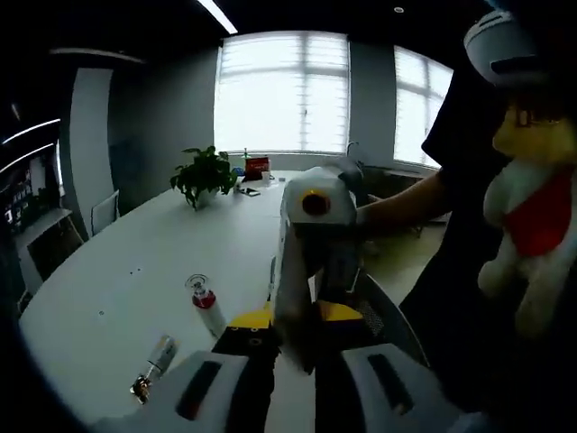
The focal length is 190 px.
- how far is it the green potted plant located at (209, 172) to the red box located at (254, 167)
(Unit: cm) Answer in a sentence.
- Measured point to point, the green potted plant located at (209, 172) and the red box located at (254, 167) are 76.7 centimeters apart.
